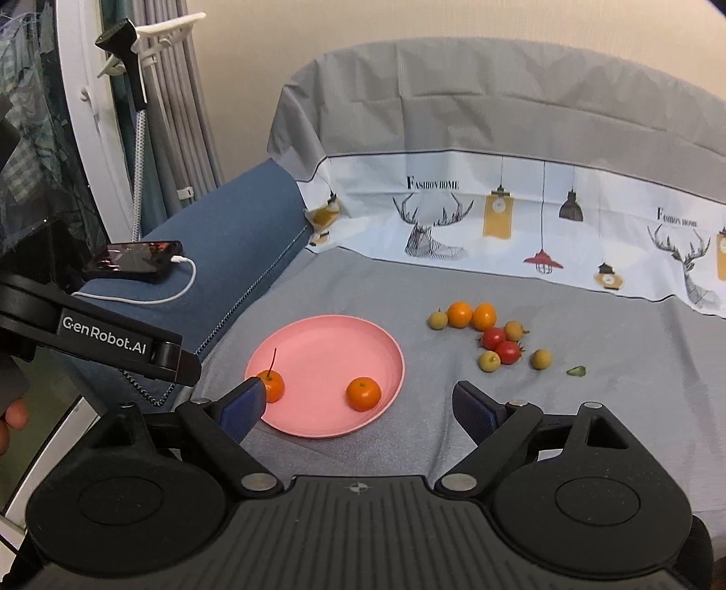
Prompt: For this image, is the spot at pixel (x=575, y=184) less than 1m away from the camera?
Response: yes

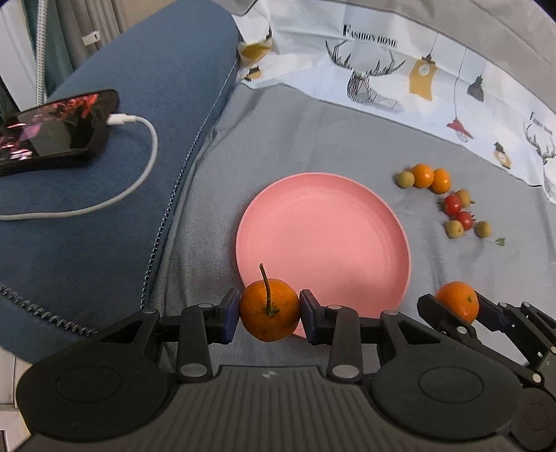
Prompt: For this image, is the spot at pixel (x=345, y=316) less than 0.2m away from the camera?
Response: yes

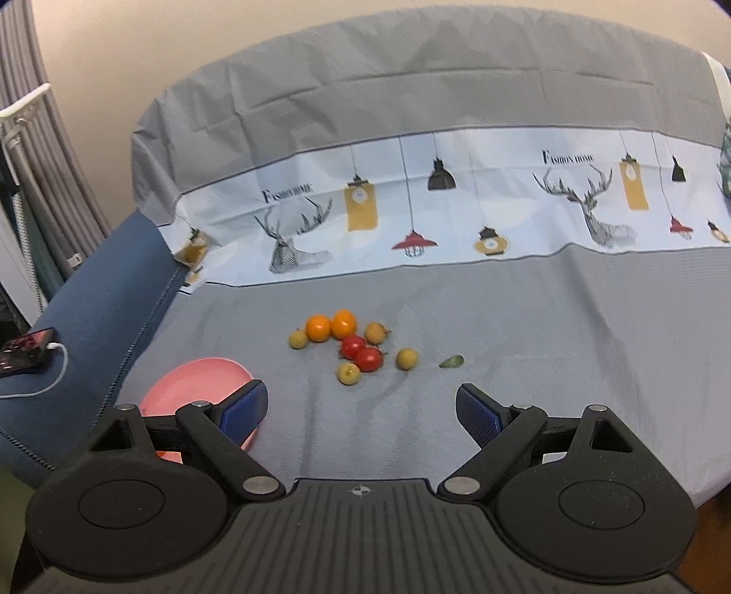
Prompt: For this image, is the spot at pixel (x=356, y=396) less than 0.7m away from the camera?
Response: yes

